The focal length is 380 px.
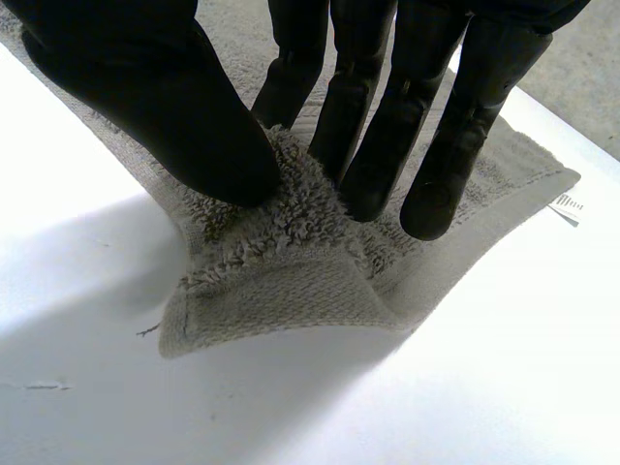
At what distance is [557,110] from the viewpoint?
0.59 meters

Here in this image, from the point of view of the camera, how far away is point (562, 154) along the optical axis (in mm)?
436

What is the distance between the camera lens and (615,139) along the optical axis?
0.56 meters

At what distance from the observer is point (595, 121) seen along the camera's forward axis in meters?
0.57

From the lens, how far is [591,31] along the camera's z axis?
1.769 feet

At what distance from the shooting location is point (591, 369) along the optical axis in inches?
6.78

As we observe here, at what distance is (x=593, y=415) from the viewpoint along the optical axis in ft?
0.51

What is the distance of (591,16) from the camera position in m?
0.53

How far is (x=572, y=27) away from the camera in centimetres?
55.0
